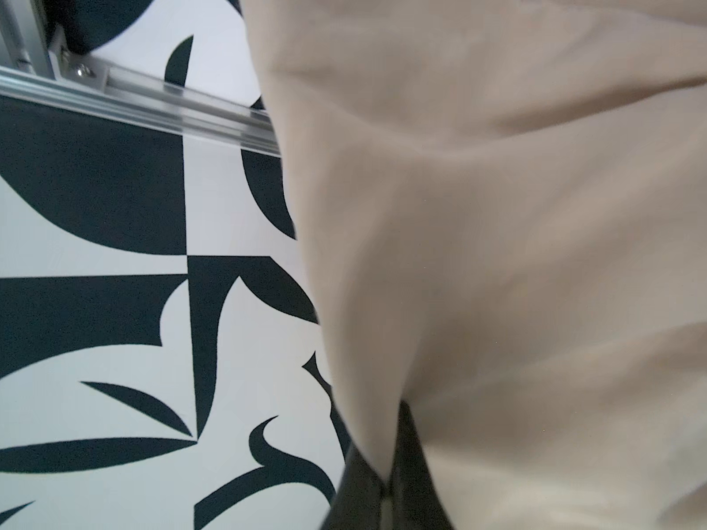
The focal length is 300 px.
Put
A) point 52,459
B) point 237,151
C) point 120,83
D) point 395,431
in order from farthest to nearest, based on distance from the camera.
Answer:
point 237,151 > point 120,83 > point 52,459 > point 395,431

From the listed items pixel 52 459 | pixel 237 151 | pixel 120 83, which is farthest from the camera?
pixel 237 151

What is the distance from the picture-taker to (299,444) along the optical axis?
1.133 feet

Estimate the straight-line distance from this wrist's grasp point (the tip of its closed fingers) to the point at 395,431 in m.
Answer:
0.02

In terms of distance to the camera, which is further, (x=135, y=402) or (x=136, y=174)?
(x=136, y=174)

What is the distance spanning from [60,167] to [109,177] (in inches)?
1.29

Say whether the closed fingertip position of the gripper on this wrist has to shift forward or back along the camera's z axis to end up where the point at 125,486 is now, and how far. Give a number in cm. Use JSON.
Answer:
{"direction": "forward", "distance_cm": 17.0}

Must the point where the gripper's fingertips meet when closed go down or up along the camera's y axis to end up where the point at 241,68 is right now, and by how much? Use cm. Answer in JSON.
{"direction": "up", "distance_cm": 24.1}

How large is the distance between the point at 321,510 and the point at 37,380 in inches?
11.08

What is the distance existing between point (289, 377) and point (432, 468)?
26.6cm

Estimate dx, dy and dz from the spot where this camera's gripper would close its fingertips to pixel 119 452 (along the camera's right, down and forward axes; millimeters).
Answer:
(-199, 96, 173)

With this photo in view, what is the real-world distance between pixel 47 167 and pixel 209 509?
0.32m

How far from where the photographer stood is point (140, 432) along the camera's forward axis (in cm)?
27.8

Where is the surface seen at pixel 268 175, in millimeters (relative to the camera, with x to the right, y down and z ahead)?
(-109, -111, 399)

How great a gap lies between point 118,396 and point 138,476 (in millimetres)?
64

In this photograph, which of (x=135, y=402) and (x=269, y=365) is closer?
(x=135, y=402)

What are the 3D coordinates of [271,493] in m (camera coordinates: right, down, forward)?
(-0.082, 0.218, 0.320)

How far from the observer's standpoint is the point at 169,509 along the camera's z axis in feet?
0.90

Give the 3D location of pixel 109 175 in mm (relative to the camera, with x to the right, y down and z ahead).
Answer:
(-234, -82, 308)

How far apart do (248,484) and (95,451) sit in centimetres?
13.0

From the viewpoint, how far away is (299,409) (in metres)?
0.35

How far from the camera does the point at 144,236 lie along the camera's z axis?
0.31m

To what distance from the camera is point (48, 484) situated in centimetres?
24.4

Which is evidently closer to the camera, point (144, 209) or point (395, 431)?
point (395, 431)

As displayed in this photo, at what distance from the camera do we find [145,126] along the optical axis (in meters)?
0.33

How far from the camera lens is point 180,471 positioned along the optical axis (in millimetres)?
287

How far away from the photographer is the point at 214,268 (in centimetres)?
34.1
